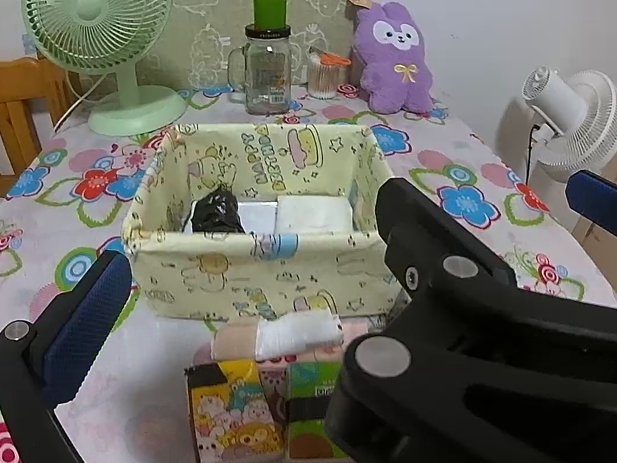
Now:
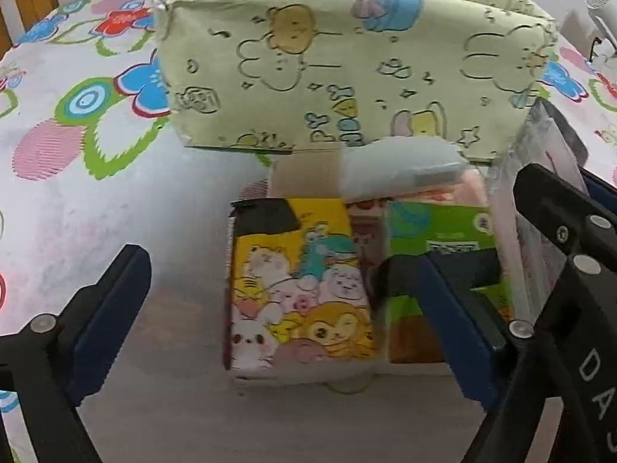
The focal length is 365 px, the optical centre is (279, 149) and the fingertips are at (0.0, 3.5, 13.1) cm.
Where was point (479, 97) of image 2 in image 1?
[357, 282]
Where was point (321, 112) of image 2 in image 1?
[243, 301]
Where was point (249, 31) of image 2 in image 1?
[187, 264]
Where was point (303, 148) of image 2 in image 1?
[233, 323]
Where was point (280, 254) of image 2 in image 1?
[217, 398]
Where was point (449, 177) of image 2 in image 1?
[330, 342]
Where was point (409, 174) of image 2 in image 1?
[302, 342]
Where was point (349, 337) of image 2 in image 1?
[263, 440]
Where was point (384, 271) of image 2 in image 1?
[285, 403]
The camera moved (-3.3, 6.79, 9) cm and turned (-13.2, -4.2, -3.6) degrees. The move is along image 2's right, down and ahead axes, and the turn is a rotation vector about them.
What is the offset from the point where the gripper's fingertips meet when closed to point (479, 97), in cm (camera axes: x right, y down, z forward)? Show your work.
Match in image 1: (357, 282)
Lens distortion: too large to triangulate
Depth by eye ≈ 16.6 cm
Right of the camera ≈ 10.3 cm
Down from the camera ≈ -2.7 cm
From the fingertips = (right, down, depth) − fingertips = (10.3, -2.7, 16.6) − (0.0, 3.5, 13.1) = (10.3, -6.2, 3.5) cm
If I closed now, would that point be between the fingertips? no
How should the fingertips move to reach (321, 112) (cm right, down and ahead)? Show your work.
Match in image 1: (243, 301)
Lens distortion: too large to triangulate
Depth by eye ≈ 17.9 cm
Right of the camera = (x − centre x) × depth / focal length = (321 − 279) × 17.9 / 365 = 2.1 cm
Down from the camera = (y − centre y) × depth / focal length = (112 − 149) × 17.9 / 365 = -1.8 cm
From the fingertips = (right, down, depth) − fingertips = (2.1, -1.8, 17.9) − (0.0, 3.5, 13.1) = (2.1, -5.3, 4.8) cm
If I closed now, would that point be between the fingertips? no
